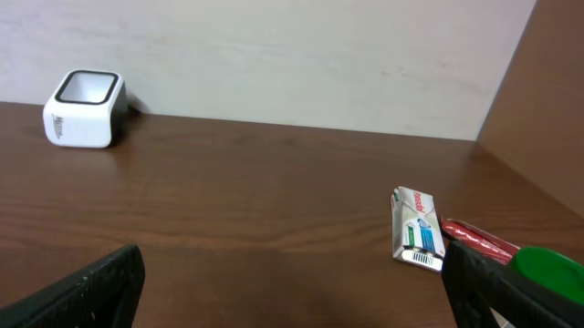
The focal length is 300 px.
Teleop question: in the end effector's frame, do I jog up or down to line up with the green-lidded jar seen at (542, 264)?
down
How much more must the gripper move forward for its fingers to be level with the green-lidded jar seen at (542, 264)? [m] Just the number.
0.114
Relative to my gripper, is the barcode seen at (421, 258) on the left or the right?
right
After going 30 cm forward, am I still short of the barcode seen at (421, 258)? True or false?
false
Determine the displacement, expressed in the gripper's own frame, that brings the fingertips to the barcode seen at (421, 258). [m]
0.141 right, then 0.155 down, then 0.176 forward
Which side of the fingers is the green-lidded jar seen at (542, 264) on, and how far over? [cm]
20.7 right
